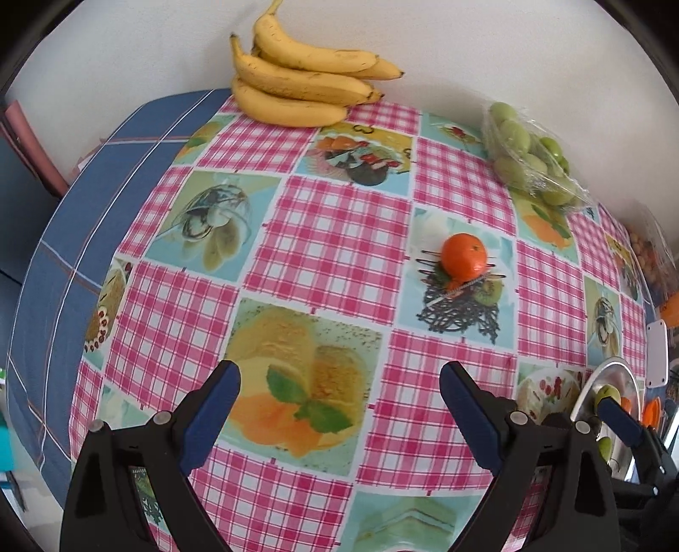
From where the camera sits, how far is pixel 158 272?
202 mm

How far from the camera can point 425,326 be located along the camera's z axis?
19.8cm

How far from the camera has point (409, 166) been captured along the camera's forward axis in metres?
0.254

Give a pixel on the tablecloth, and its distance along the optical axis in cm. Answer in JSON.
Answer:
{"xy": [330, 237], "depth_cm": 22.1}

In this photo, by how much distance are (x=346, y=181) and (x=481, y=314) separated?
0.582ft

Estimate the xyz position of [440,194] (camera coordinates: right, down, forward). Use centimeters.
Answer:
(10.6, -10.1, 24.3)

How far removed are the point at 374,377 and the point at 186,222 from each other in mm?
224

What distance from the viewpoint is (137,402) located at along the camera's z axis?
0.531 feet

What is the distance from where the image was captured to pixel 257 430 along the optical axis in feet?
0.544

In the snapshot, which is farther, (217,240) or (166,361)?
(217,240)

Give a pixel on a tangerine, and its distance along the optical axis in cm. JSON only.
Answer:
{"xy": [464, 253], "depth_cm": 18.7}

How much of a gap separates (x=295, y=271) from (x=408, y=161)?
7.00 inches

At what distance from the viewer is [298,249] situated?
0.216 metres

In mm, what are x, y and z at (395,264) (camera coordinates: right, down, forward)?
(48, -23, 215)

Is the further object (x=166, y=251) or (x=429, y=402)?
(x=166, y=251)

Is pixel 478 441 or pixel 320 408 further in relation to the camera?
pixel 320 408

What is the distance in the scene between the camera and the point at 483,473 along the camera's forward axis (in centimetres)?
15.5

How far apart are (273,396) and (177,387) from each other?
83 millimetres

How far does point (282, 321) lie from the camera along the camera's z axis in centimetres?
19.4
